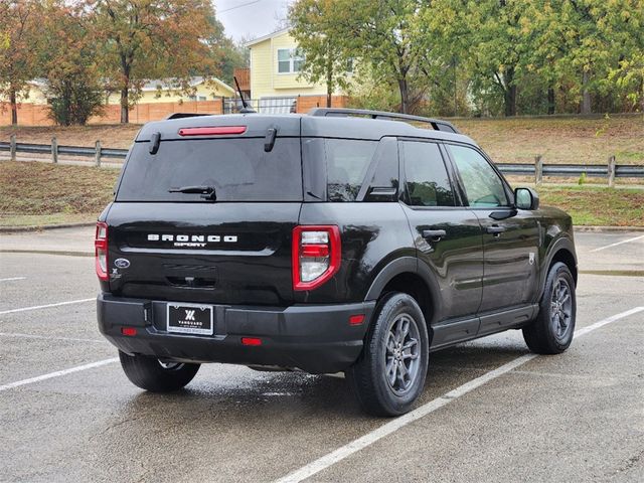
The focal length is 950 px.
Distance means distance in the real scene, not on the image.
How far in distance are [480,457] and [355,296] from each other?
1.20 meters

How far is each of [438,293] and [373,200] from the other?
89 centimetres

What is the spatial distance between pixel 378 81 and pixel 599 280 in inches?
1530

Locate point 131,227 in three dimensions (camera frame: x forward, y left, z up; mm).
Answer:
(6203, 1240, 88)

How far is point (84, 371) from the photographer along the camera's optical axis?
7602 mm

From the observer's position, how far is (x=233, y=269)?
19.0 feet

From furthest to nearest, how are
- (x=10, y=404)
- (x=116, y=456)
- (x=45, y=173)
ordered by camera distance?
(x=45, y=173)
(x=10, y=404)
(x=116, y=456)

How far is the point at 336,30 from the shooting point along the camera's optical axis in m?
49.2

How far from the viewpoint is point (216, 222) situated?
5879mm

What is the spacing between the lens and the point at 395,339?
245 inches

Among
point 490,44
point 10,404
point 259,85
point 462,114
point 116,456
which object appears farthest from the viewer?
point 259,85

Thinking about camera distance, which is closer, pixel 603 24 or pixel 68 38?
pixel 603 24

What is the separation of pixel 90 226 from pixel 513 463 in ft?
67.5

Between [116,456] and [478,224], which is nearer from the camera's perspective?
[116,456]

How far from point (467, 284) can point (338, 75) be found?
50500mm

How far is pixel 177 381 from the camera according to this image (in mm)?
7020

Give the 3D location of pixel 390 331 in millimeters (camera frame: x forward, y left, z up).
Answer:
(6180, -446, -583)

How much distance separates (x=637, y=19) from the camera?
3750 cm

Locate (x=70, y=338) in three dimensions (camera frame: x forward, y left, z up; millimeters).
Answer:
(9039, 2379, -920)

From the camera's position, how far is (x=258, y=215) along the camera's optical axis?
578cm

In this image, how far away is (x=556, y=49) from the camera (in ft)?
133

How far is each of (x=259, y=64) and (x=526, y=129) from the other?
2637 centimetres

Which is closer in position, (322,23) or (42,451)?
(42,451)
